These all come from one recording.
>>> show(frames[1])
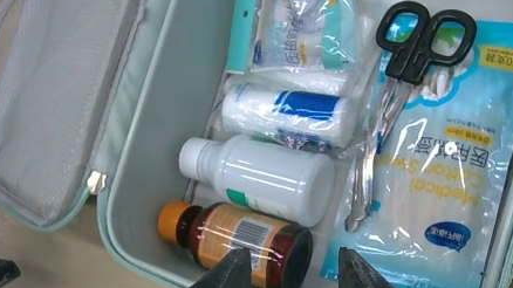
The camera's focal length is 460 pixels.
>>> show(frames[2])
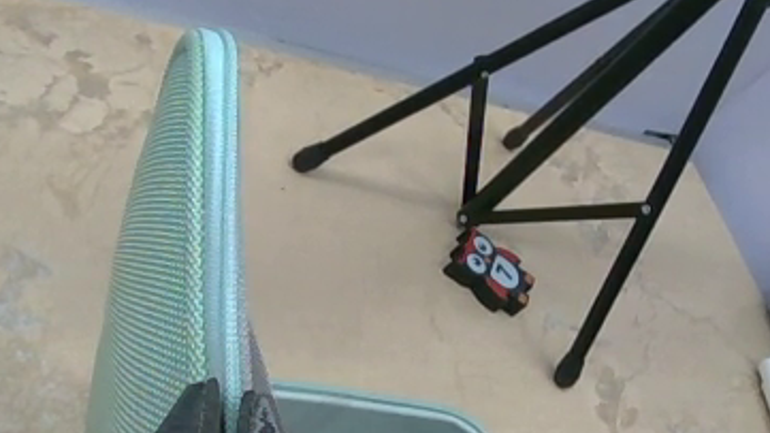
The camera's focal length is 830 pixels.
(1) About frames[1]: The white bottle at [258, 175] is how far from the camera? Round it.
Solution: approximately 28 centimetres
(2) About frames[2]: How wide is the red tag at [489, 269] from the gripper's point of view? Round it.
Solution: approximately 7 centimetres
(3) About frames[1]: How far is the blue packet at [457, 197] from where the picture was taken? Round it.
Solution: approximately 26 centimetres
